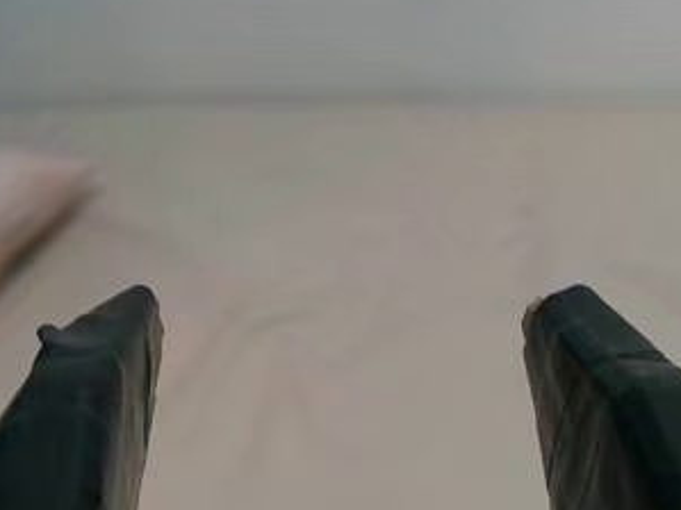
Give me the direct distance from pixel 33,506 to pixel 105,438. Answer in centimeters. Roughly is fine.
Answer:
approximately 1 cm
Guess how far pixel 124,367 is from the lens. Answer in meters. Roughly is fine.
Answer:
approximately 0.08 m
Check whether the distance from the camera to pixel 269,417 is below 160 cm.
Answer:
yes
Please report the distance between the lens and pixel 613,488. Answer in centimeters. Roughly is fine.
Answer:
approximately 8 cm
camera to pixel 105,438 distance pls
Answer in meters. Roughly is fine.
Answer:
approximately 0.07 m
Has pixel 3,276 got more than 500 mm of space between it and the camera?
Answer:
yes
